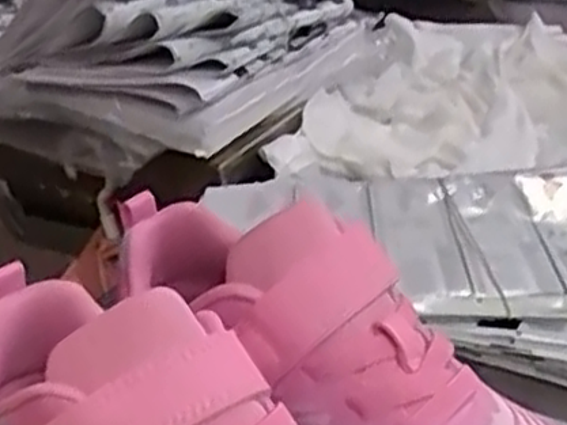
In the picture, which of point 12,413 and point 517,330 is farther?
point 517,330

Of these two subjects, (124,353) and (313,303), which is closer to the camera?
(124,353)

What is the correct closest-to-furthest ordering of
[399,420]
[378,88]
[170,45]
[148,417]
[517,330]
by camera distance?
[148,417], [399,420], [517,330], [170,45], [378,88]

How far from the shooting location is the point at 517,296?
42.5 cm

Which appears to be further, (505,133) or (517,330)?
(505,133)

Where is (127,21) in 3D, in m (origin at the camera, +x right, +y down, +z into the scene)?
(-0.095, -0.117, 0.557)

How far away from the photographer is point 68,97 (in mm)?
581

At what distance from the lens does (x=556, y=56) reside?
0.761m

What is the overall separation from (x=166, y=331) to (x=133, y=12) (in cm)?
35.0

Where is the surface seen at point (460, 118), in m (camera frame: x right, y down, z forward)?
(0.133, -0.071, 0.680)

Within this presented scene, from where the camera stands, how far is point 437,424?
267mm

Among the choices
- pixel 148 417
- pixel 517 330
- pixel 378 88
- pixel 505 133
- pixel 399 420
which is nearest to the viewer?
pixel 148 417

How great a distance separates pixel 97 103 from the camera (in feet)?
1.877

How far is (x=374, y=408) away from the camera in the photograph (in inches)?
10.56

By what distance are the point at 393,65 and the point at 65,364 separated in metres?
0.566

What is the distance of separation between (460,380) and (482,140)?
1.308ft

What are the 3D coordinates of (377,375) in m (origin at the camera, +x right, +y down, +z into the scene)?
(0.028, 0.049, 0.276)

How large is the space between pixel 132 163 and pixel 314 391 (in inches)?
12.68

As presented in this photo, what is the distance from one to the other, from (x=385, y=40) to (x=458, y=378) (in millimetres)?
530

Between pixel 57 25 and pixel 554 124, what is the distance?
1.172ft

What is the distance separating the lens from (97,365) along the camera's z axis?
238 millimetres

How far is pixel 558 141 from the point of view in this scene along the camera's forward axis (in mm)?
634

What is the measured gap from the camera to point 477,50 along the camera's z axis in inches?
30.38
